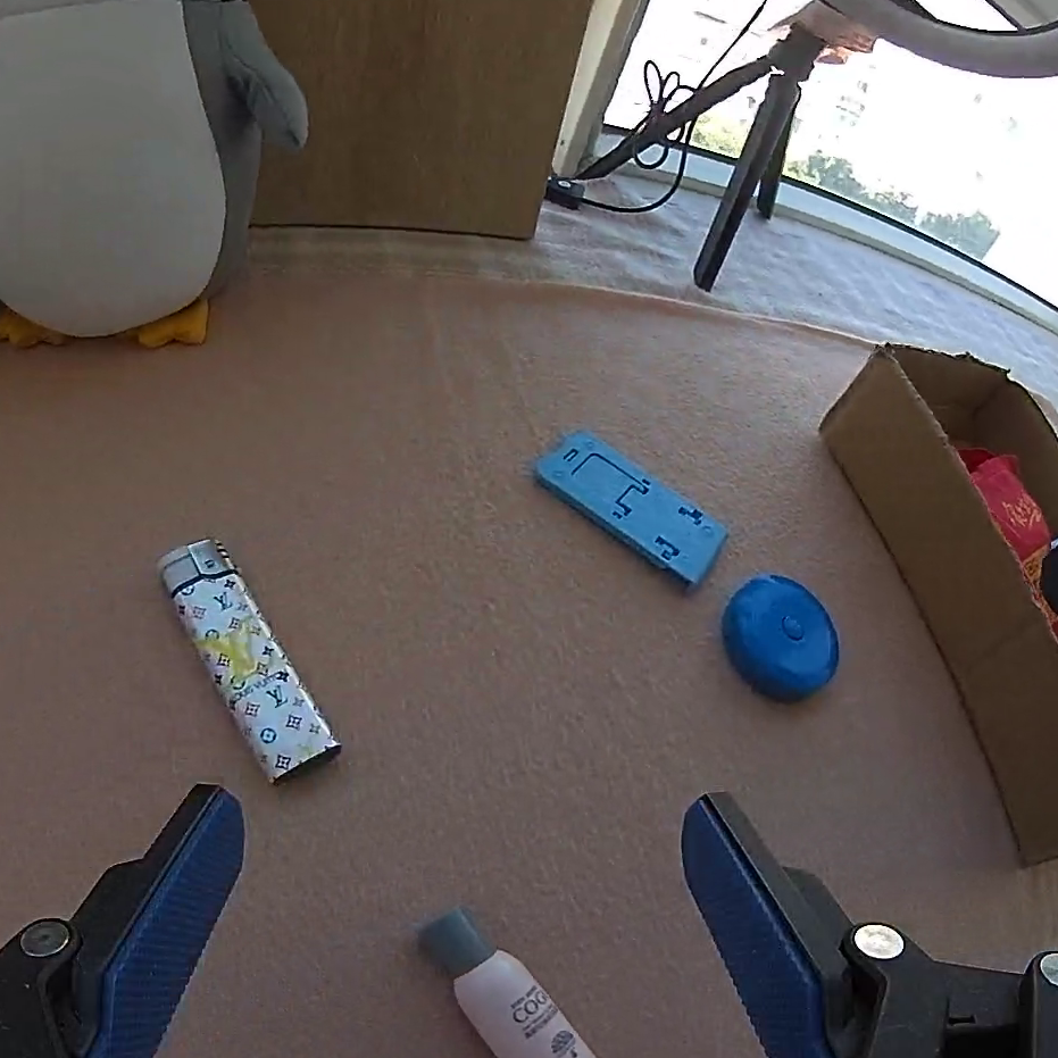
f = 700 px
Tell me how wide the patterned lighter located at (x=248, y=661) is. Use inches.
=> 0.9 in
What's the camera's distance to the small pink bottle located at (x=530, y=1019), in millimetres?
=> 154 mm
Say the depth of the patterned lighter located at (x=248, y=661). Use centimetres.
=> 19.5 cm
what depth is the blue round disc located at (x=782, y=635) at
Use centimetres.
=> 23.6 cm
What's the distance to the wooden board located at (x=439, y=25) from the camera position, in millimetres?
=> 257 mm
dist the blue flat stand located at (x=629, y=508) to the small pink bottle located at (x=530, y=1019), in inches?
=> 7.2 in
